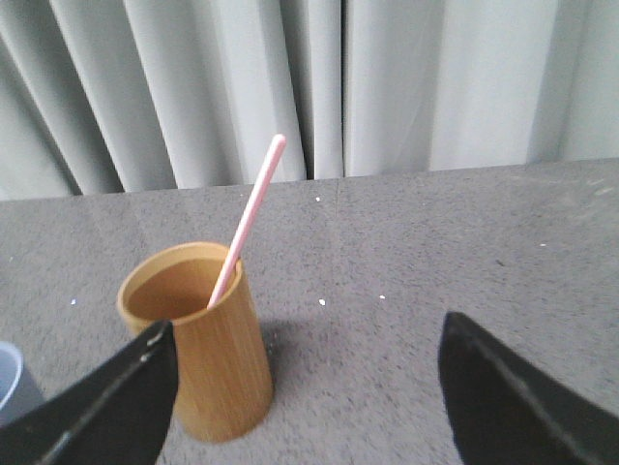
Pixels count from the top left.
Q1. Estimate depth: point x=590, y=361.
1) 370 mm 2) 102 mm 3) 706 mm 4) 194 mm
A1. 1)

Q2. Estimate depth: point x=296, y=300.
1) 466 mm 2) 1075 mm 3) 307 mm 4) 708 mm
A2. 1)

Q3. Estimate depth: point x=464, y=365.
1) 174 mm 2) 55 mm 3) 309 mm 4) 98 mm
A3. 4)

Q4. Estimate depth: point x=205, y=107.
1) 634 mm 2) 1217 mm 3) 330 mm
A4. 1)

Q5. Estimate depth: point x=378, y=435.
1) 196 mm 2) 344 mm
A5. 2)

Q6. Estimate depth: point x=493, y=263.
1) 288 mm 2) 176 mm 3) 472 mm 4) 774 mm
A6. 3)

